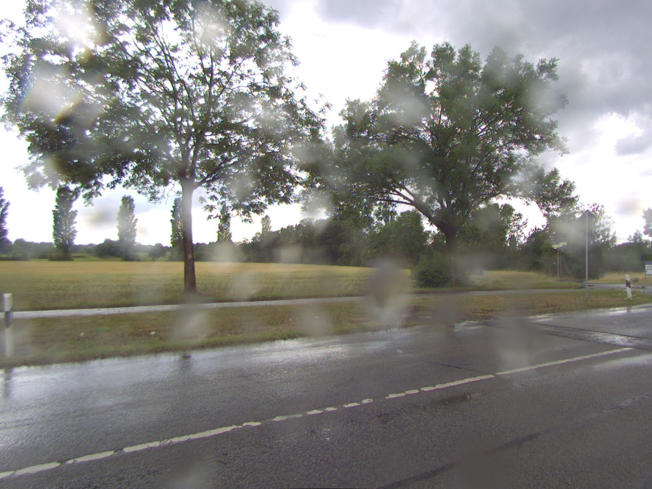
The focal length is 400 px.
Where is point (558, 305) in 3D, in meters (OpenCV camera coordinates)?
(7.22, 1.80, 12.38)

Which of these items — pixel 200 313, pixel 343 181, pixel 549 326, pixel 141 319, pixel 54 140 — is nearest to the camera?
pixel 549 326

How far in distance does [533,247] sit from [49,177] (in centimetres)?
7143

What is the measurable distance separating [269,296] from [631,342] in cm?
1181

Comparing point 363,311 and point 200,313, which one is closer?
point 200,313

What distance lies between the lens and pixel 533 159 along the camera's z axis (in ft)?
72.2

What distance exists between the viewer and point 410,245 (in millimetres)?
77775

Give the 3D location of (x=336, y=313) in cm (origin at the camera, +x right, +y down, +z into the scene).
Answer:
(30, 182, 1109)

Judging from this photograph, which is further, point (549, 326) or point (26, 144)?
point (26, 144)

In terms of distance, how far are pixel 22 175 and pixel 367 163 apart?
1256 cm

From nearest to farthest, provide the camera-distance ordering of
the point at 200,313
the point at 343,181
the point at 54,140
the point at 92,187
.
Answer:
the point at 200,313, the point at 54,140, the point at 92,187, the point at 343,181

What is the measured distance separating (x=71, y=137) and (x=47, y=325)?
5387 mm

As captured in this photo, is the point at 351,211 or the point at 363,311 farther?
the point at 351,211

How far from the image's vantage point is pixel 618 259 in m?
57.7

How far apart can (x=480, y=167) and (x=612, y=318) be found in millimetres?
14129

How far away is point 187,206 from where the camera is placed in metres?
16.0

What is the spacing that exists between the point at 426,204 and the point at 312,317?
1297 cm

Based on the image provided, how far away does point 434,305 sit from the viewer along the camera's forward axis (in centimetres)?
1272

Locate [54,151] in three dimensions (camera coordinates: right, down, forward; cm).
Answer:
(-693, -228, 1030)

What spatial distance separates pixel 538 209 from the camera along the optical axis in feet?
78.5

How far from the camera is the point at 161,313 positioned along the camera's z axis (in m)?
10.2

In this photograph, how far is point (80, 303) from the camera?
42.7 feet

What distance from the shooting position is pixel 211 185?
66.8 feet
